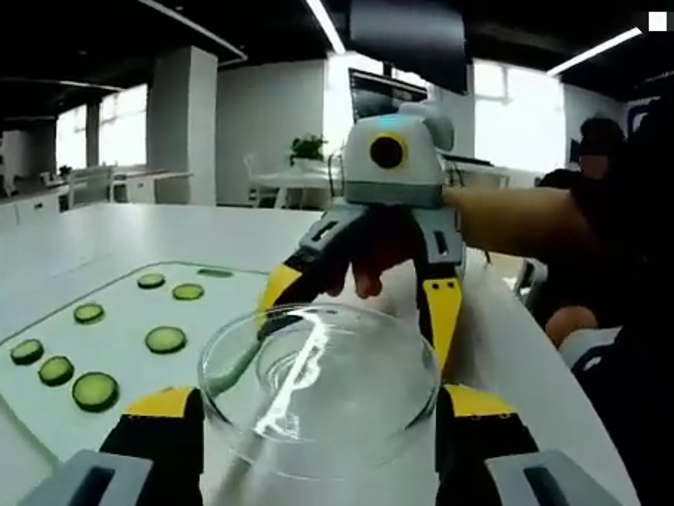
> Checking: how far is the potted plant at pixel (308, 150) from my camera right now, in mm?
~2837 millimeters
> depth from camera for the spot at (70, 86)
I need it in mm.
~3330 millimeters
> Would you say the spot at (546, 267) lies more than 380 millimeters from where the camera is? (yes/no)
Yes
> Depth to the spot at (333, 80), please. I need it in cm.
~426.6 centimeters
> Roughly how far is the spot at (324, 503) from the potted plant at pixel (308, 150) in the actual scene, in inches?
~116.1 inches
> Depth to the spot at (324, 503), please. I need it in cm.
~10.5 centimeters
